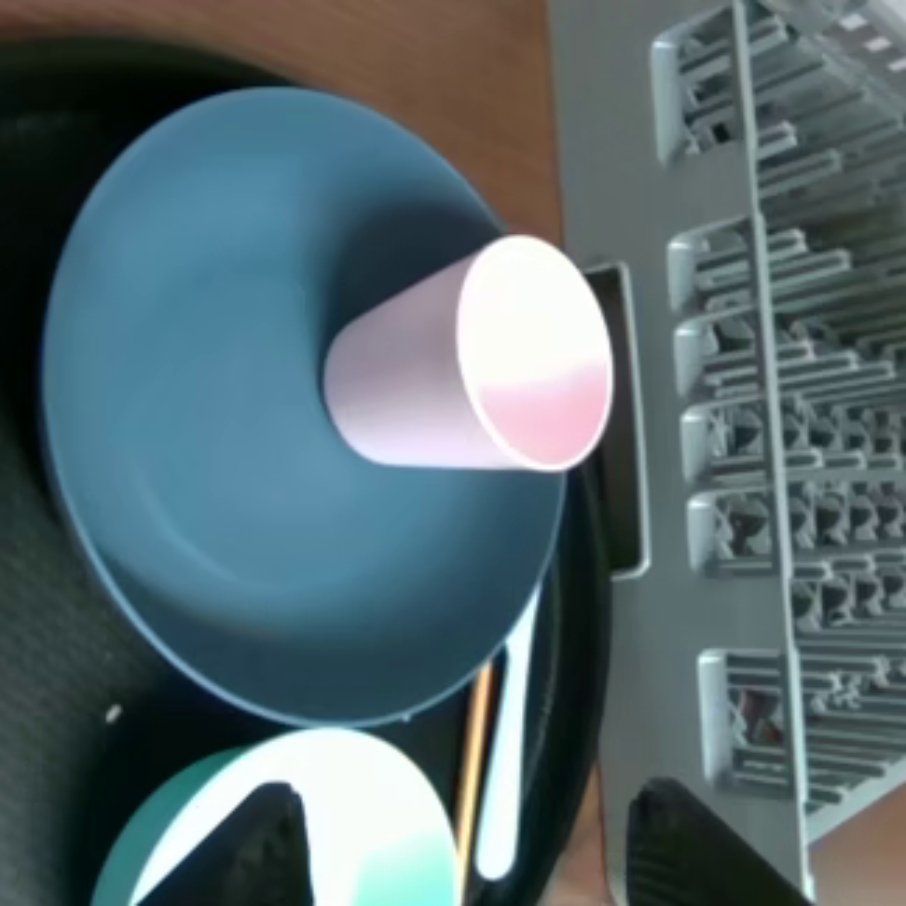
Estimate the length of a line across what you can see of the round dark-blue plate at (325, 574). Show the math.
Actual size ≈ 19.3 cm
Opposite edges: (213, 100), (370, 723)
Apparent size = √((370 − 213)² + (723 − 100)²) = 642 px
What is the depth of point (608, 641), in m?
0.423
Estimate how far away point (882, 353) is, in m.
0.705
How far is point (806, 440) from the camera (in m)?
0.582
